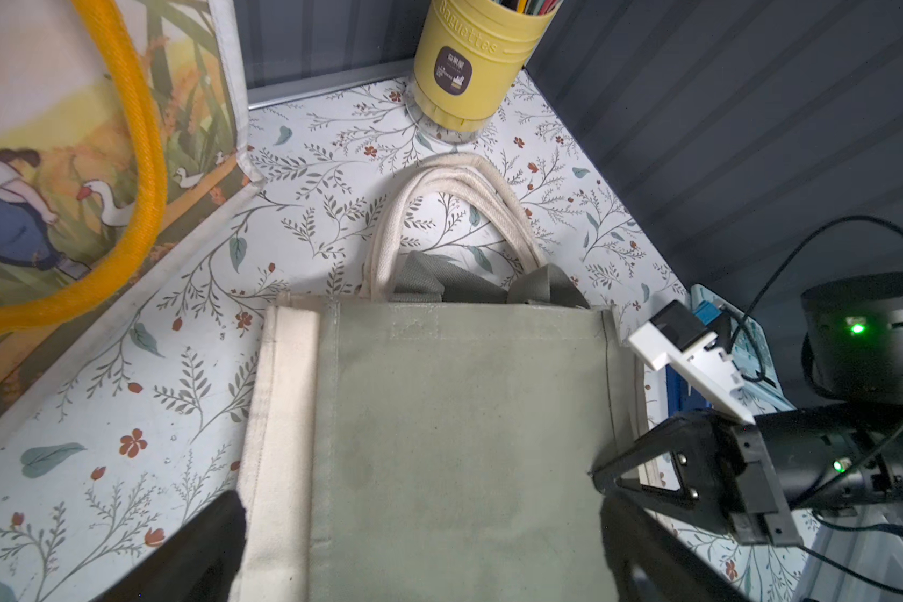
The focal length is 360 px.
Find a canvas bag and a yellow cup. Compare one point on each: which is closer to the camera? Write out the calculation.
Canvas bag: pixel (473, 401), depth ≈ 27.1 cm
Yellow cup: pixel (477, 45), depth ≈ 32.7 cm
Compare the depths: 27.1 < 32.7
Closer to the camera: canvas bag
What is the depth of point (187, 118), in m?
0.239
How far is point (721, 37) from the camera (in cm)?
41.4
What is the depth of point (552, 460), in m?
0.276
